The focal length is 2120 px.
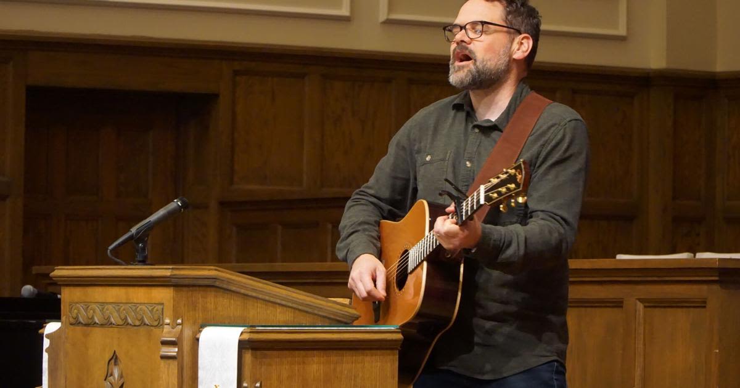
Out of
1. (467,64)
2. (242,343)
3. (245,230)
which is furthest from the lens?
(245,230)

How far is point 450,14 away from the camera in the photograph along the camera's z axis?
18.6 metres

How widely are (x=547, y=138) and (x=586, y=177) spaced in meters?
0.15

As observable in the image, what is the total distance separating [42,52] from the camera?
17.0 meters

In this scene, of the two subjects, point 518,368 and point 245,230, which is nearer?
point 518,368

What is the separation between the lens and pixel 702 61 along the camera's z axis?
1970 cm

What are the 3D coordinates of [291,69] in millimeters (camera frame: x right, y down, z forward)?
(-661, -1058, 17969)

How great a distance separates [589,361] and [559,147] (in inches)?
205

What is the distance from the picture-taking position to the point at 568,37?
63.1 ft

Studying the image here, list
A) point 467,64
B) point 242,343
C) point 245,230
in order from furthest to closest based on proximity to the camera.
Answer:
point 245,230 > point 467,64 > point 242,343

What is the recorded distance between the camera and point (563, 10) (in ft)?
63.2

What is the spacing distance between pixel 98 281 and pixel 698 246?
49.1ft

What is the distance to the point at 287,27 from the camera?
1797 cm

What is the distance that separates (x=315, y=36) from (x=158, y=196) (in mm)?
2076

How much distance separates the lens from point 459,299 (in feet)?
17.0

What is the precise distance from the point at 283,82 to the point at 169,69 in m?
1.03

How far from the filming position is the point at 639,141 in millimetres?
19359

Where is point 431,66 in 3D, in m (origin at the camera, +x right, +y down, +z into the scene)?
(0.53, -1.11, 18.42)

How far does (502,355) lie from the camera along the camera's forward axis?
519cm

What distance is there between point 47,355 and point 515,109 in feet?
4.55

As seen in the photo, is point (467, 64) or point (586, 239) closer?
point (467, 64)

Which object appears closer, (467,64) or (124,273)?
(124,273)

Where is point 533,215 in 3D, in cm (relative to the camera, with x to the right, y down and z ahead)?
(40, 5, 519)
